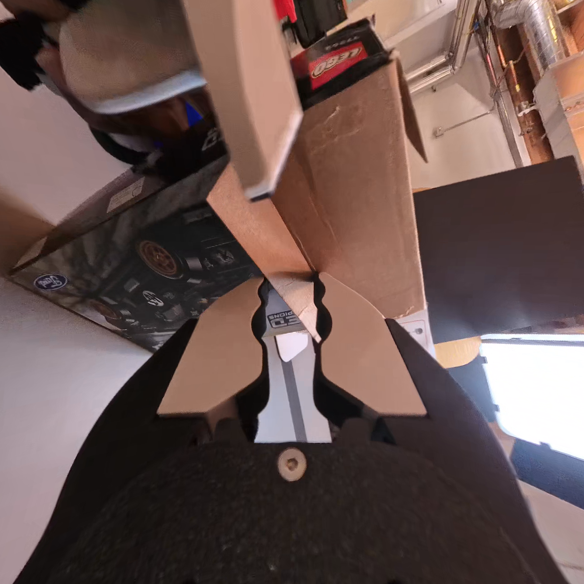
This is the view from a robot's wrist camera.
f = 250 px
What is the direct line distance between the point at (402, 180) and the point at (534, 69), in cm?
Around 455.6 cm
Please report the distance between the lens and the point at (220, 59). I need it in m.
Around 0.045 m
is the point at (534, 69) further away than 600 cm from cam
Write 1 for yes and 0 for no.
0
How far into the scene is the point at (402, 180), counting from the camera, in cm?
Around 9.9 cm
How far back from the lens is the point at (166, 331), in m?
Around 0.212 m
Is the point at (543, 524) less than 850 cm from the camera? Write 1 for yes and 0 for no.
1
